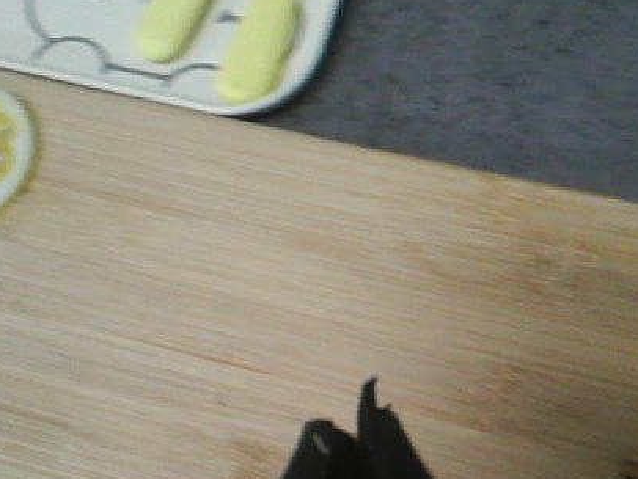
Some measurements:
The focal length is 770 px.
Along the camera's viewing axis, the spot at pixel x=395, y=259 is 0.259 meters out.
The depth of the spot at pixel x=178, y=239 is 0.270 meters.
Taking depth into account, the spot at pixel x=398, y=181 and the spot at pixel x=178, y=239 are 0.079 meters apart.
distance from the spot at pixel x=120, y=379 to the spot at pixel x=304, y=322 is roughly 0.064 meters
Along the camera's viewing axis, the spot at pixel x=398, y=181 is 0.265 meters out.
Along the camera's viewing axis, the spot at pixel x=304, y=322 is 0.257 meters out.
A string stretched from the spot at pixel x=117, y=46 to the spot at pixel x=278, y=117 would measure 0.072 meters.
